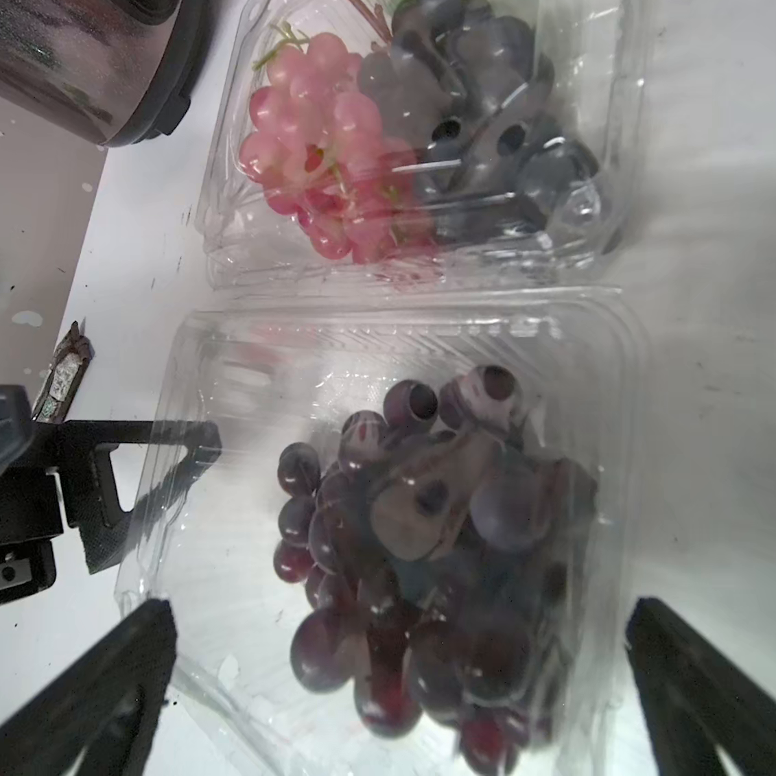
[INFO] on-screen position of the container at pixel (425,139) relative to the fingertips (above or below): above
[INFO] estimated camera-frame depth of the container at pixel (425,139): 15.8 cm
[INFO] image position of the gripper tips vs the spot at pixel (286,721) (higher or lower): higher
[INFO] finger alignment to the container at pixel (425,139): 0.7 cm to the right, 8.0 cm up
